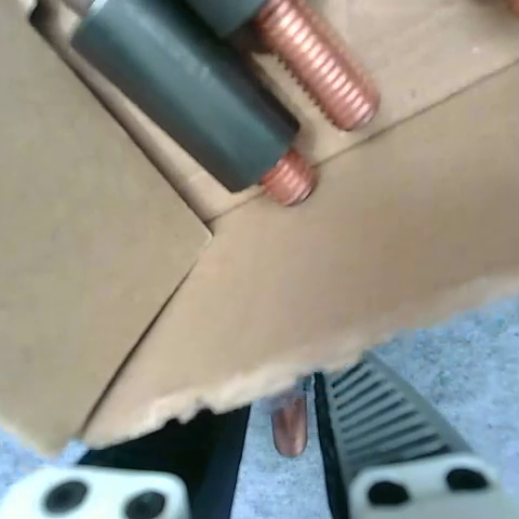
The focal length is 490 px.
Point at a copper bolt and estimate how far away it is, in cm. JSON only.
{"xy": [288, 423], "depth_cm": 14.3}
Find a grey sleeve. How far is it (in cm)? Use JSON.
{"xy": [187, 93], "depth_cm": 8.3}
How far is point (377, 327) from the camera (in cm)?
6.6
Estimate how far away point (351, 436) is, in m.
0.089
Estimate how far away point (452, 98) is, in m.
0.095
